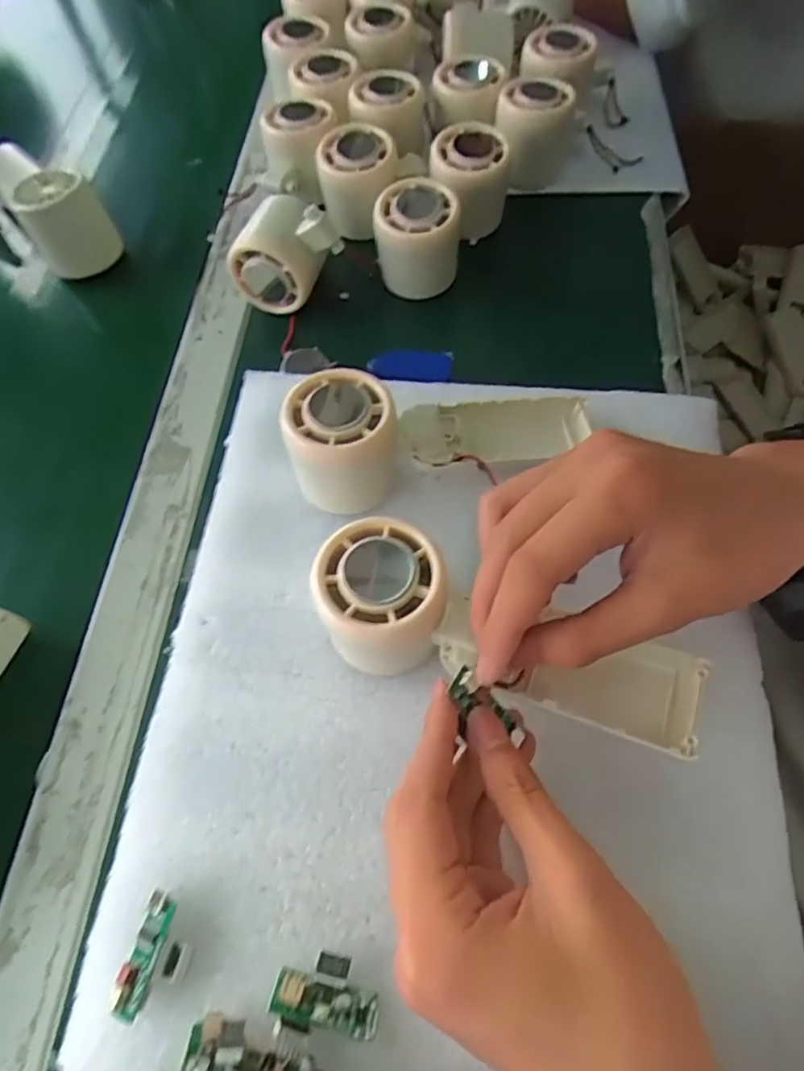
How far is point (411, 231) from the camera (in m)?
0.384
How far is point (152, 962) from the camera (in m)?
0.221
